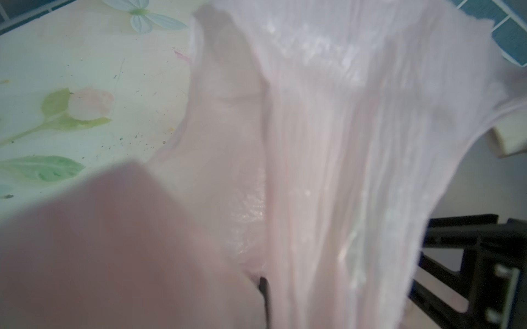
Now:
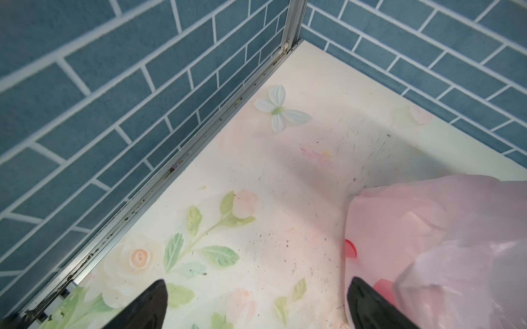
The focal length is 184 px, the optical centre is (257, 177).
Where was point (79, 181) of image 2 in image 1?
out of view
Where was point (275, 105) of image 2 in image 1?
[135, 6]
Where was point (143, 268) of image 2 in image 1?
out of view
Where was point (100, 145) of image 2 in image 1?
out of view
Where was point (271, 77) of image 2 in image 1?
out of view
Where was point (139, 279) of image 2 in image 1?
out of view
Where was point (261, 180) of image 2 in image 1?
[118, 78]
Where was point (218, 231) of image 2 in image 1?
[39, 138]
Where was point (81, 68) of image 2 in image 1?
out of view
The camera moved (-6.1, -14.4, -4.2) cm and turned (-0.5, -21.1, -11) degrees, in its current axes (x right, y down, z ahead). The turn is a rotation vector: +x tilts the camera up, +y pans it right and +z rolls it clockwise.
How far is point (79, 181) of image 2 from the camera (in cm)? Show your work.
Match in image 1: out of view, so can't triangulate
Depth by eye ≈ 22.8 cm
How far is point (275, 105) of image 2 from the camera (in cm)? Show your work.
Match in image 1: (135, 6)
Lens distortion: small, but non-square pixels can throw off triangulation
Depth by eye ≈ 37.7 cm
